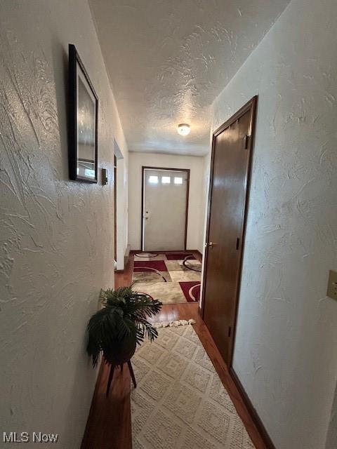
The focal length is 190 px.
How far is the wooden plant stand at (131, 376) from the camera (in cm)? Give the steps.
Edge pixels: (106, 389), (136, 381)
Physical size ≈ 21.4 cm
Size in the image = sqrt((136 - 106)^2 + (389 - 381)^2) = 31 px
Distance from the camera = focal length * physical size / size in the image = 190 * 21.4 / 31 = 131.2 cm
